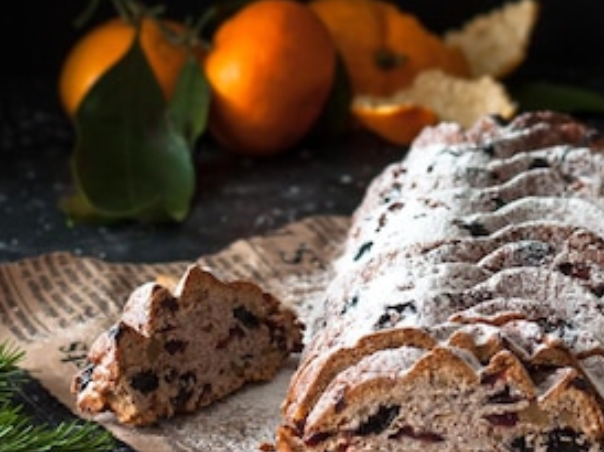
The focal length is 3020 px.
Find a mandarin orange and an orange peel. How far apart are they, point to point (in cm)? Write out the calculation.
Mandarin orange: pixel (267, 76), depth ≈ 118.5 cm
Orange peel: pixel (455, 87), depth ≈ 122.6 cm
Gap in the image plane ≈ 7.4 cm
Depth gap = 122.6 − 118.5 = 4.1 cm
Distance = √(gap in the image plane² + depth gap²) = √(7.4² + 4.1²) = 8.5 cm
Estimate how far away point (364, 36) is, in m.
1.246
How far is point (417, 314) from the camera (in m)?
0.902
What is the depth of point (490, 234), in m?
0.964
